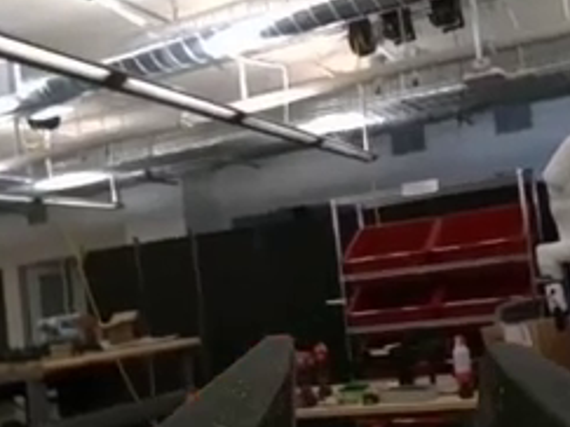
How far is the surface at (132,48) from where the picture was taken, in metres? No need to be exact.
About 4.18 m
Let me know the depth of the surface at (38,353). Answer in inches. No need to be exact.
About 160 in
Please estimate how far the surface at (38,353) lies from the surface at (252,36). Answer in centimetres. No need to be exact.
About 201 cm
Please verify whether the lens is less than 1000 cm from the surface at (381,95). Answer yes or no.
Yes
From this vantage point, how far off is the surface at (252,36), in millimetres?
About 3997 mm
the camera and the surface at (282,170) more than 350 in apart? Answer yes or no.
No
